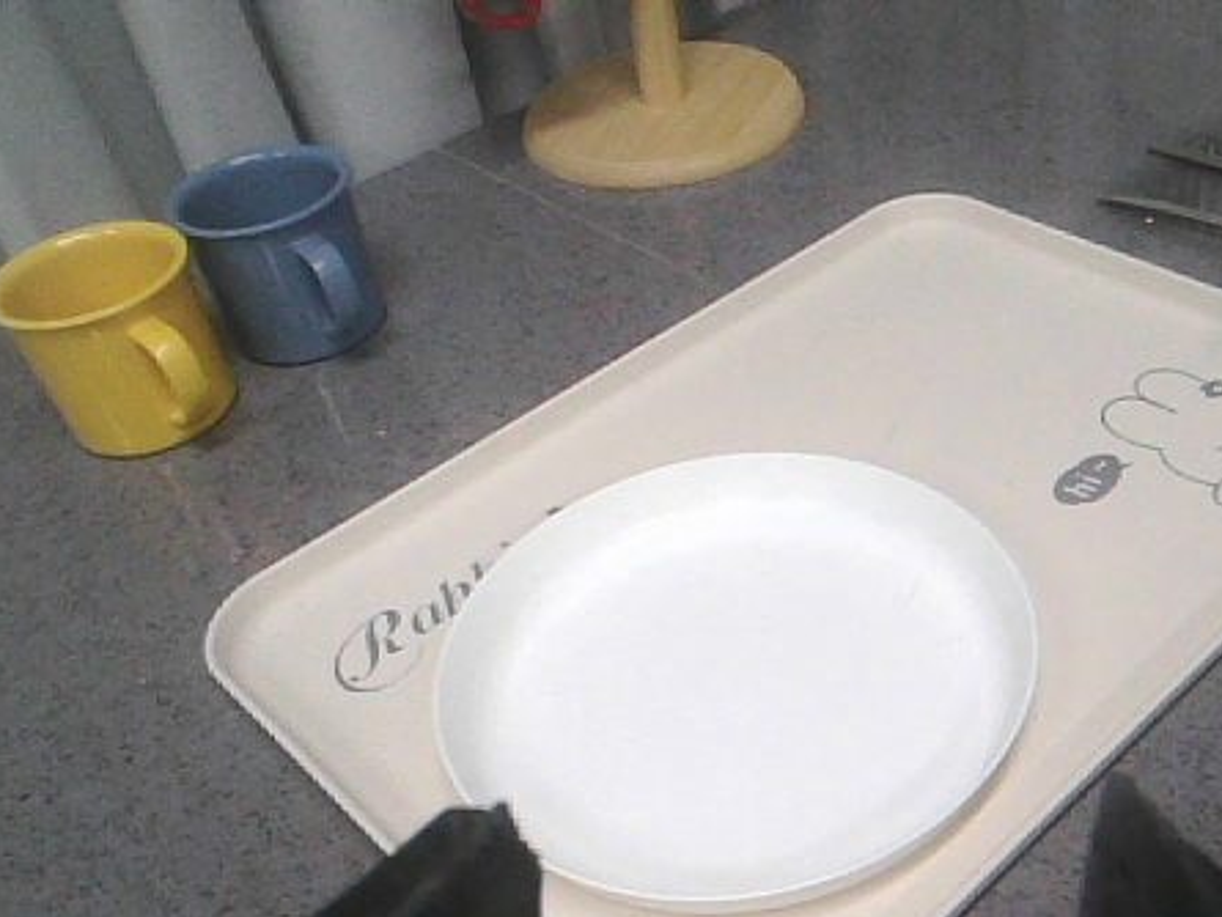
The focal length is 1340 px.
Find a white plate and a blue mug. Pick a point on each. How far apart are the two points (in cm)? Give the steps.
White plate: pixel (745, 671), depth: about 42.6 cm
Blue mug: pixel (270, 221), depth: about 58.2 cm
Offset across the image: about 28.0 cm
Depth offset = 58.2 - 42.6 = 15.6 cm
Distance = sqrt(offset across the image^2 + depth offset^2) = sqrt(28.0^2 + 15.6^2) = 32.1 cm
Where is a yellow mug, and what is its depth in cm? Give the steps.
Location: (100, 303)
Edge pixels: (70, 232), (149, 452)
Span in pixels = sqrt((149 - 70)^2 + (452 - 232)^2) = 234 px
True span: about 9.2 cm
Distance = focal length * true span / span in pixels = 1340 * 9.2 / 234 = 52.7 cm
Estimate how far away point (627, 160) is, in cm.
67.4
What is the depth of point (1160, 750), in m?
0.397
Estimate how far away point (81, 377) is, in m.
0.518
